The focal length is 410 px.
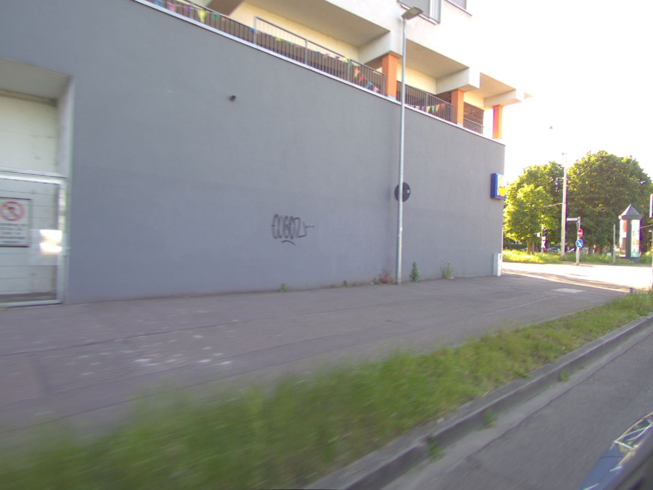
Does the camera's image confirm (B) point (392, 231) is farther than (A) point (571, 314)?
Yes

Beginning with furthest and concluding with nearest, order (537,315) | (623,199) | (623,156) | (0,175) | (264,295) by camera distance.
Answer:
(623,156)
(623,199)
(264,295)
(537,315)
(0,175)

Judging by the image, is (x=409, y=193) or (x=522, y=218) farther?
(x=522, y=218)

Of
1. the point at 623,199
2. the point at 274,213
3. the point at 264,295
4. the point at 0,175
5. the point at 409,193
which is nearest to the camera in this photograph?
the point at 0,175

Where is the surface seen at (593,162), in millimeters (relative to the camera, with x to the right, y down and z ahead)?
(31784, -9488, 50379)

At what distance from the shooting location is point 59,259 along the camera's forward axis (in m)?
6.91

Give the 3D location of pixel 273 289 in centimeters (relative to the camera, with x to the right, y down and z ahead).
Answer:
(-130, 105, 985)

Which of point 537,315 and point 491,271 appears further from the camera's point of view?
point 491,271

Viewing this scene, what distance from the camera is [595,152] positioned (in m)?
52.0

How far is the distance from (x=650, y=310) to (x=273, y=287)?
839 centimetres

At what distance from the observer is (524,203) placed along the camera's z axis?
160ft

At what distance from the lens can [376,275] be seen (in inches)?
492

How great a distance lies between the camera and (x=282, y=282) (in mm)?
9995

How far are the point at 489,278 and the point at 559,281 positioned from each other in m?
2.30

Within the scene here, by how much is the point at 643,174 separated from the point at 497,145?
4756 cm

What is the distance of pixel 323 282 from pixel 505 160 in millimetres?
11517

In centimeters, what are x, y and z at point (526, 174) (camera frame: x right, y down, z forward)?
(2698, -910, 5652)

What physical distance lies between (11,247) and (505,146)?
17914 millimetres

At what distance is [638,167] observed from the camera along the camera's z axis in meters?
52.7

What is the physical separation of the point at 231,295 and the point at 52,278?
142 inches

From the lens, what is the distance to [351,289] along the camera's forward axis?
413 inches

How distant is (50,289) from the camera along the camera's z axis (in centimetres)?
813

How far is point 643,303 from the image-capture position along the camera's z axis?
9373 mm
